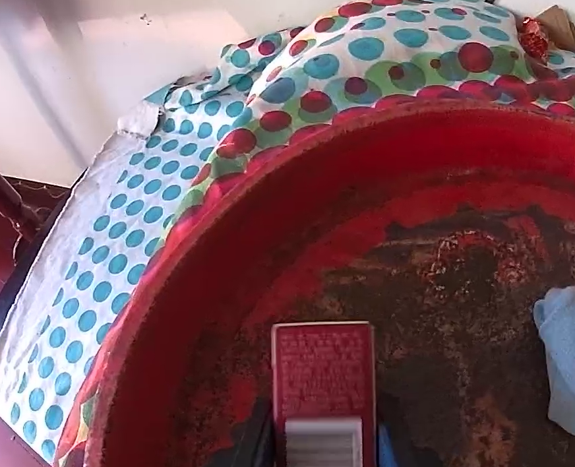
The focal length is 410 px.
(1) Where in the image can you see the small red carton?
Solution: (323, 420)
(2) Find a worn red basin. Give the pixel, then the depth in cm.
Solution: (224, 222), 16cm
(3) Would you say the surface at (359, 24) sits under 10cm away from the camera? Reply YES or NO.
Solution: NO
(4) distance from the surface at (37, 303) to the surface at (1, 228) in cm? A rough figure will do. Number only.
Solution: 121
